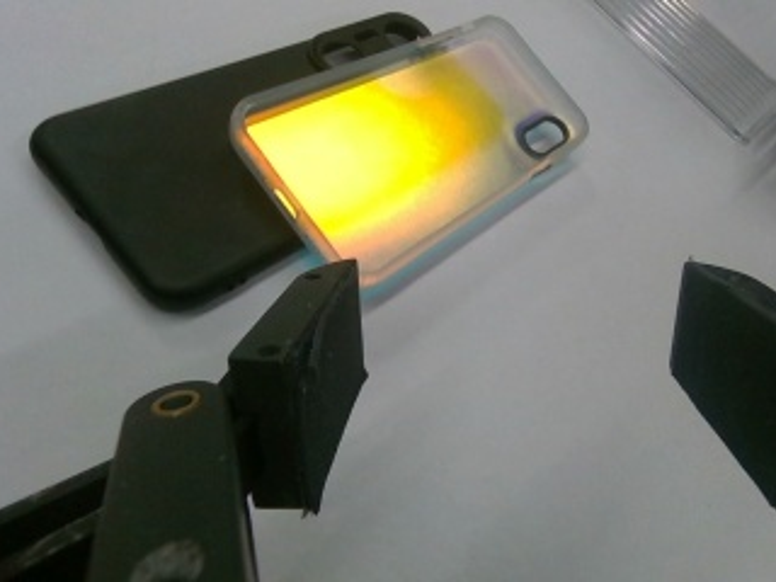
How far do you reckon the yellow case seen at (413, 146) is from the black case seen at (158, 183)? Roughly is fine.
Around 9 centimeters.
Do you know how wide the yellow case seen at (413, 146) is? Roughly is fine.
About 8 centimeters across.
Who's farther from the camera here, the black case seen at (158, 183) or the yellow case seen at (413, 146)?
My answer is the yellow case.
